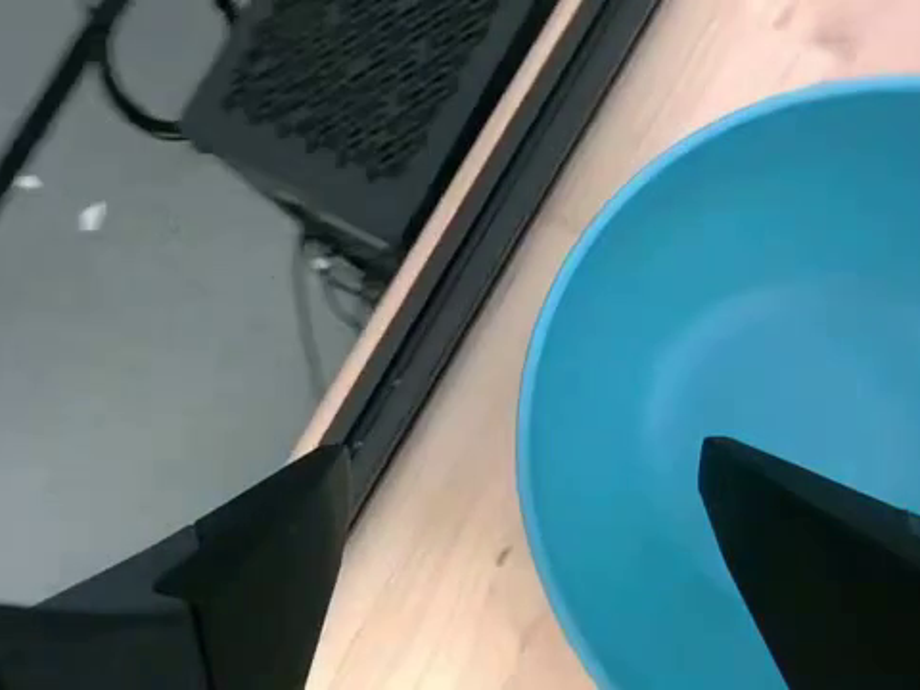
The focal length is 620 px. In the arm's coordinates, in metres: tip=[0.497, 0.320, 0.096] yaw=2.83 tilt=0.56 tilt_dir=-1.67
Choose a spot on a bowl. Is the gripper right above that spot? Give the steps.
Bowl: at (809, 303)
Spot straight below the gripper: (522, 460)
Offset right in the picture ≈ 0.074 m
Offset up in the picture ≈ 0.041 m
Picture right, in the arm's axes = (cos(yaw), sin(yaw)) = (cos(2.83), sin(2.83)) = (-0.952, 0.307)
Picture up, in the arm's axes = (-sin(yaw), cos(yaw)) = (-0.307, -0.952)
Move = offset right · picture right + offset up · picture up = 0.074 · (-0.952, 0.307) + 0.041 · (-0.307, -0.952) = (-0.083, -0.016) m
New position = tip + move = (0.497, 0.320) + (-0.083, -0.016) = (0.414, 0.304) m
Distance to move = √((-0.083)² + (-0.016)²) = 0.085 m
Lined up (within 0.02 m)? 0.085 ≥ 0.02, so no
